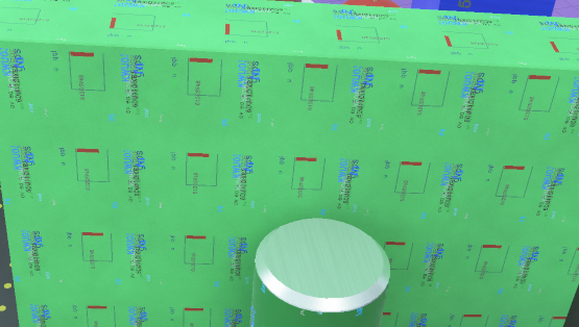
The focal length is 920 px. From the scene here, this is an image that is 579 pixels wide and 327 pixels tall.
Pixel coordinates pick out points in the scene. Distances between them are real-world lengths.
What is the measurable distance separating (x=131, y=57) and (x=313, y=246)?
0.125 metres

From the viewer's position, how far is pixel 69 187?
0.458 m

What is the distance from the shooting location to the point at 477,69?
428 mm

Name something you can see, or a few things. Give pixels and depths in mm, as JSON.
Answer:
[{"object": "box", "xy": [284, 133], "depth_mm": 445}]

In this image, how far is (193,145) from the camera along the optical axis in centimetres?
44.6

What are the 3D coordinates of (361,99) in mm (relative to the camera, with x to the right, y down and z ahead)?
(34, -30, 435)

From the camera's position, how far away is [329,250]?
448 mm

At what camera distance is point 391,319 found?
524mm

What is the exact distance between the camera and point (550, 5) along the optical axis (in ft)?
1.644

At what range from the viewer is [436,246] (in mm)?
492

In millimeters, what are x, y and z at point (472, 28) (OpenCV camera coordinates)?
(90, -67, 455)

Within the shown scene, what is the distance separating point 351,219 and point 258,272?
66 mm

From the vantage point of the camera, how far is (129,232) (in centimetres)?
47.7
